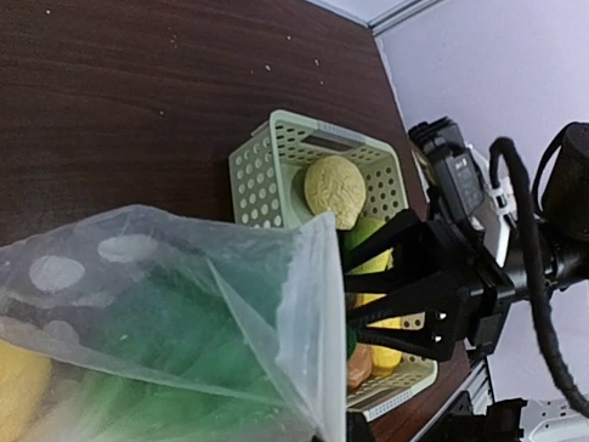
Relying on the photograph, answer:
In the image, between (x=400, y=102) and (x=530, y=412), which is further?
(x=400, y=102)

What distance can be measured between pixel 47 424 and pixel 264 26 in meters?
0.514

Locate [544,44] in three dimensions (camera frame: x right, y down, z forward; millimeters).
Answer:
(437, -318, 582)

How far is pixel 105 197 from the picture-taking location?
0.317 metres

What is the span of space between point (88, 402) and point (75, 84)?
0.855ft

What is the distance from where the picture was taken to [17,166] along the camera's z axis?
0.268 m

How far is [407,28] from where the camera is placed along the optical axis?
0.763m

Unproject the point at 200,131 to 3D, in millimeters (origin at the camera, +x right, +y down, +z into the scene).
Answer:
(-96, -90, 404)

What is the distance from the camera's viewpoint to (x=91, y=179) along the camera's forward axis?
312 mm

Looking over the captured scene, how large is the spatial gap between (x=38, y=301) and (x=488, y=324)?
0.284m

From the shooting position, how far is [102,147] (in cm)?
32.5

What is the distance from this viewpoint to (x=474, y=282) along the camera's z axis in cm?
20.5

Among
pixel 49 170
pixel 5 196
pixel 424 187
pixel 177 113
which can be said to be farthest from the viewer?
pixel 424 187

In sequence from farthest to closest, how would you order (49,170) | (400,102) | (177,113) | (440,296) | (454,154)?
(400,102)
(177,113)
(49,170)
(440,296)
(454,154)

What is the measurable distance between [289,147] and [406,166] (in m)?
0.333

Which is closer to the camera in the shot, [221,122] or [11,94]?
[11,94]

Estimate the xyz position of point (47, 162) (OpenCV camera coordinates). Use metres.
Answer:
(-0.199, -0.046, 0.287)

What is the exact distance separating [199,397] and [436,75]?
2.381ft

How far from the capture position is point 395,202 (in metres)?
0.495

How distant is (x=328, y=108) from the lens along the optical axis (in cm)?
57.3

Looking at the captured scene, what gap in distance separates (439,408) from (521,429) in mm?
155

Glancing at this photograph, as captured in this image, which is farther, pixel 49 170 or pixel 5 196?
pixel 49 170

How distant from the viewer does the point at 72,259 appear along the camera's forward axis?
10.03 inches
